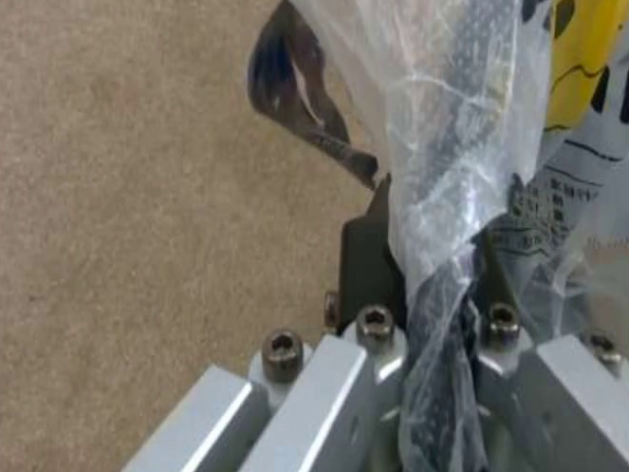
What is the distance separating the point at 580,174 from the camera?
200mm

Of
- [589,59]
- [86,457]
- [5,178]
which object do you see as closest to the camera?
[589,59]

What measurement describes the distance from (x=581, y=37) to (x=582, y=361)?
9.3 cm

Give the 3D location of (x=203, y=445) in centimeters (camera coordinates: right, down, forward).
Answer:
(-1.7, 2.5, 7.6)

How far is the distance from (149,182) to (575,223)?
345 mm

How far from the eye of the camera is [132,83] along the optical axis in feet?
1.469

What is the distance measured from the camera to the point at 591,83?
0.151 meters

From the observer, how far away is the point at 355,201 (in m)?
0.444

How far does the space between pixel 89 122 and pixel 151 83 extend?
59 millimetres

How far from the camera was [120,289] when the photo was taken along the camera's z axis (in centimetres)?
40.1

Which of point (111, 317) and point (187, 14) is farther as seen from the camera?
point (187, 14)

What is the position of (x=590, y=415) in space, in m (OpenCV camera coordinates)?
(0.044, 0.021, 0.070)

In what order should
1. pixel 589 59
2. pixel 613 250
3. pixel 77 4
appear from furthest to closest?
pixel 77 4, pixel 613 250, pixel 589 59

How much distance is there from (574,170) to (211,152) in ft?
1.062

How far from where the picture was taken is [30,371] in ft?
1.238

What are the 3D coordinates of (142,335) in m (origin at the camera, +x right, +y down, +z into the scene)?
(-0.138, 0.060, 0.393)

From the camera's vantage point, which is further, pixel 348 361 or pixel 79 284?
pixel 79 284

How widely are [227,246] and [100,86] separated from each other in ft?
0.538

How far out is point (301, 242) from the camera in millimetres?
429

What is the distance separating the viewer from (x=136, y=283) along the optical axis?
1.322 ft

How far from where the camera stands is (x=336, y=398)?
79 millimetres

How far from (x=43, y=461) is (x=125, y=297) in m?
0.103

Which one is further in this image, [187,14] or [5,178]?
[187,14]
